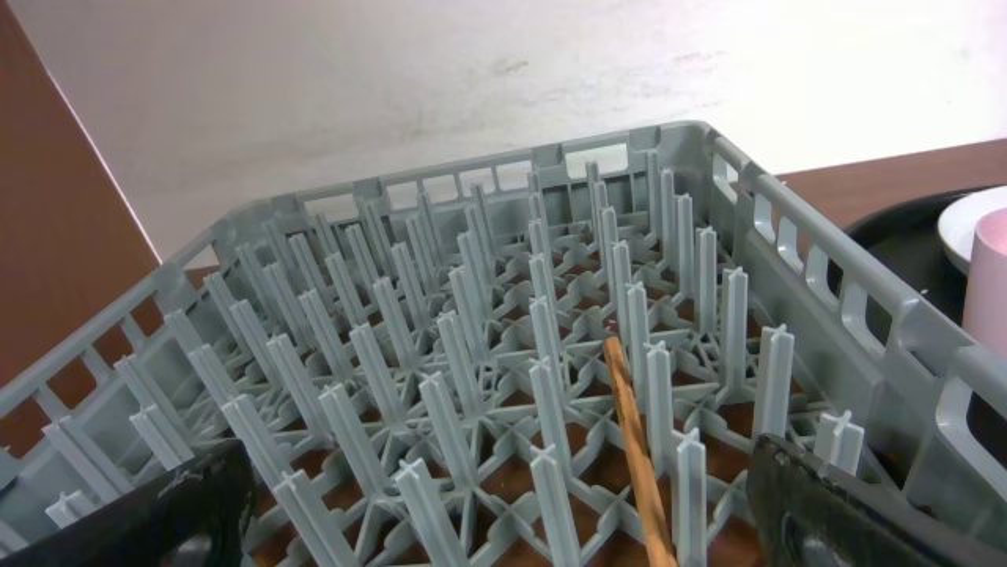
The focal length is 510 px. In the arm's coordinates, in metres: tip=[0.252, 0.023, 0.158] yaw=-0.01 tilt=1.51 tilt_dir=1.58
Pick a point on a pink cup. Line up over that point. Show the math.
Pink cup: at (984, 322)
Going straight down, the gripper lands: below the picture
Gap right in the picture ≈ 0.233 m
Gap up in the picture ≈ 0.156 m
Picture right, in the arm's axes = (cos(yaw), sin(yaw)) = (cos(-0.01), sin(-0.01)) = (1.000, -0.010)
Picture up, in the arm's axes = (-sin(yaw), cos(yaw)) = (0.010, 1.000)
Move = gap right · picture right + gap up · picture up = 0.233 · (1.000, -0.010) + 0.156 · (0.010, 1.000) = (0.235, 0.154) m
Goal = tip + move = (0.252, 0.023) + (0.235, 0.154) = (0.487, 0.177) m
Length of the move = √(0.235² + 0.154²) = 0.281 m
Lined up before moving (within 0.02 m)? 0.281 ≥ 0.02, so no
